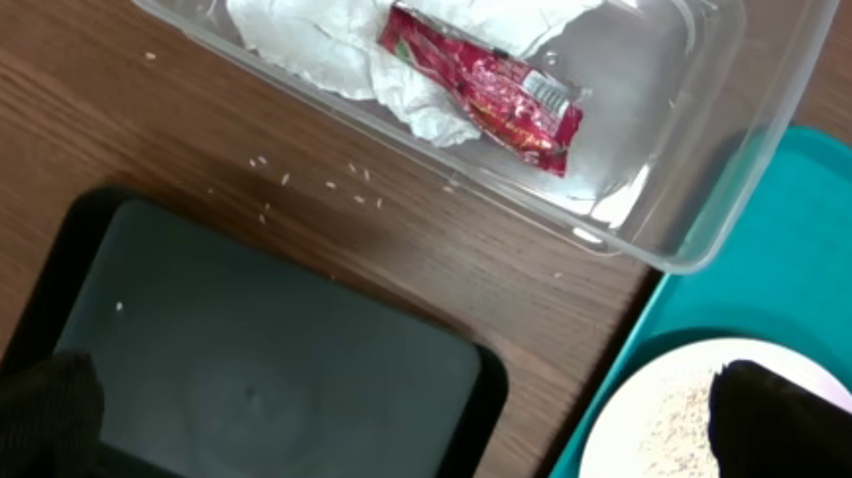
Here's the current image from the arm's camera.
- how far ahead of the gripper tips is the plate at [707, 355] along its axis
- ~0.230 m
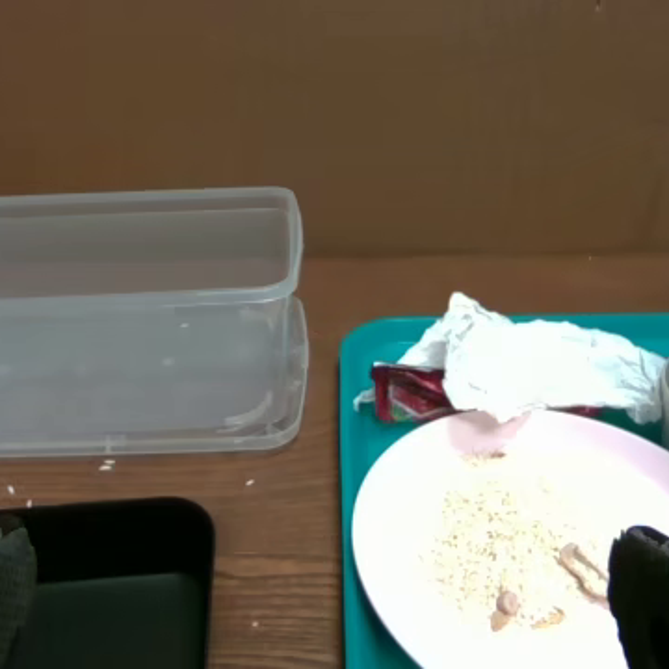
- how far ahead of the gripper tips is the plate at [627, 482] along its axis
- ~0.181 m
